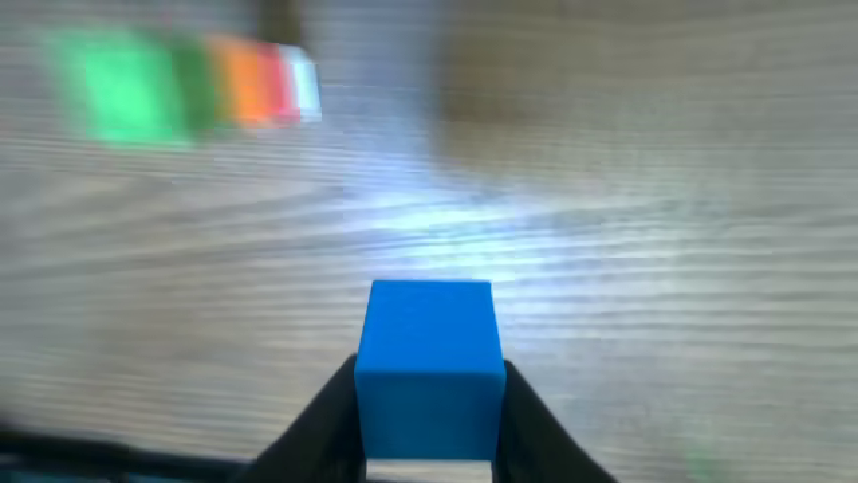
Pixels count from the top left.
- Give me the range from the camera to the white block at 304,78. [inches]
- Approx. 7.3 inches.
